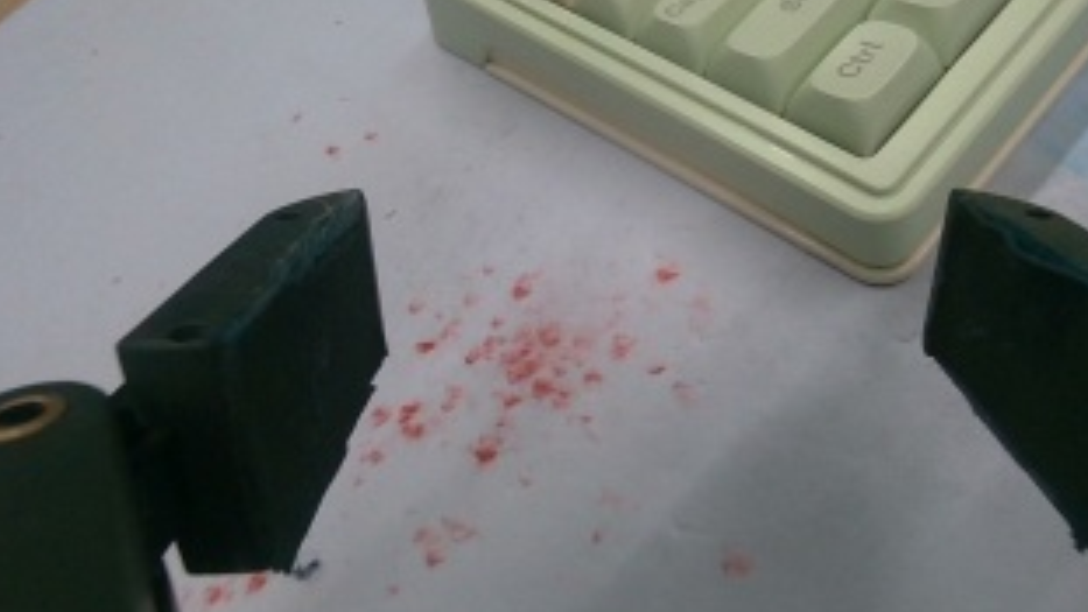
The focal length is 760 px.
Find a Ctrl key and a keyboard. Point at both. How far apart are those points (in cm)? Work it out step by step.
Ctrl key: pixel (865, 85), depth ≈ 12.6 cm
Keyboard: pixel (820, 29), depth ≈ 13.6 cm
Difference in the image plane ≈ 1.4 cm
Depth difference = 13.6 − 12.6 = 1.0 cm
Straight-line distance = √(difference in the image plane² + depth difference²) = √(1.4² + 1.0²) = 1.7 cm
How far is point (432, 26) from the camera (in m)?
0.211
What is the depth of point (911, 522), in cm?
11.8
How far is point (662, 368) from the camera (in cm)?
14.5
